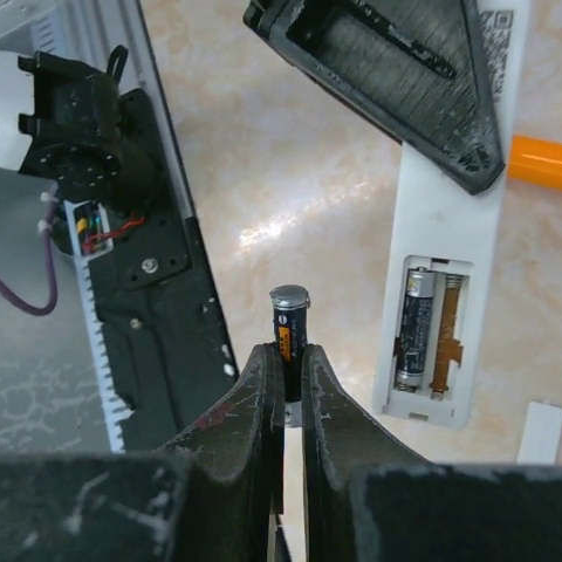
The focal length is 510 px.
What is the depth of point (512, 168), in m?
0.375
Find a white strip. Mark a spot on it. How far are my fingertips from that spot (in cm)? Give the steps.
Where the fingertips would meet: pixel (293, 354), depth ~ 14.9 cm
White strip: pixel (546, 416), depth ~ 36.0 cm
Ahead = object depth - fingertip depth = 36.0 - 14.9 = 21.1 cm
Right of the fingertips ~ 17.5 cm
Down from the fingertips ~ 7.4 cm
Total distance = sqrt(ahead**2 + right**2 + down**2) = sqrt(21.1**2 + 17.5**2 + 7.4**2) = 28.4 cm
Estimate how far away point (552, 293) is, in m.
0.375
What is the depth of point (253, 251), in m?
0.447
